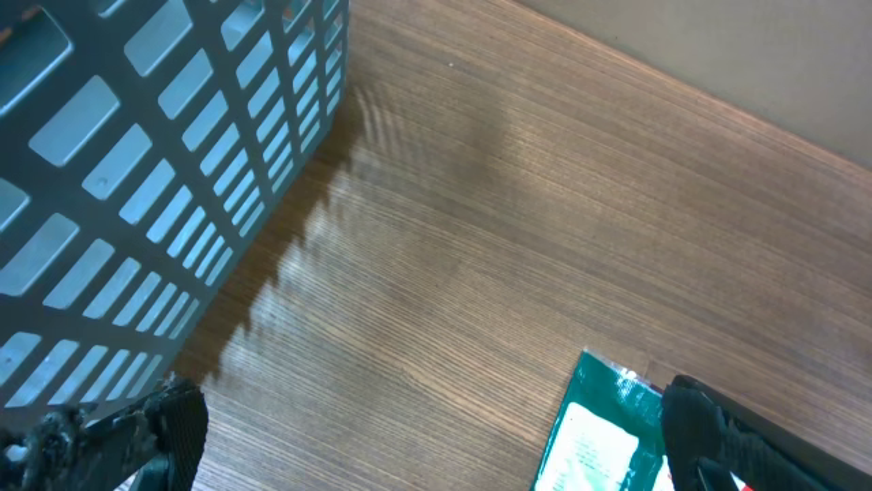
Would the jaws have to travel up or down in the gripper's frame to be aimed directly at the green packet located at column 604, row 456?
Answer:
down
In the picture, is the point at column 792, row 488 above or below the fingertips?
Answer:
below
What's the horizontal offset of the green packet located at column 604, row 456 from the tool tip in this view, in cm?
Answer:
right by 11.4 cm
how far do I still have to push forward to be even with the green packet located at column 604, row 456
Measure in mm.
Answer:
136 mm
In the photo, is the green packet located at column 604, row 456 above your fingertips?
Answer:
no
